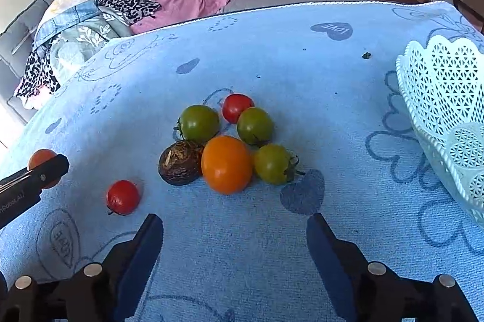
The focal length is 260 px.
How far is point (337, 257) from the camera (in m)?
0.079
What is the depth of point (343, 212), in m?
0.152
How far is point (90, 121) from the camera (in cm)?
31.1
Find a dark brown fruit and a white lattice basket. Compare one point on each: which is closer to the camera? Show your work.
Dark brown fruit: pixel (180, 160), depth ~ 19.2 cm
White lattice basket: pixel (446, 130), depth ~ 15.7 cm
Depths: 15.7 < 19.2
Answer: white lattice basket
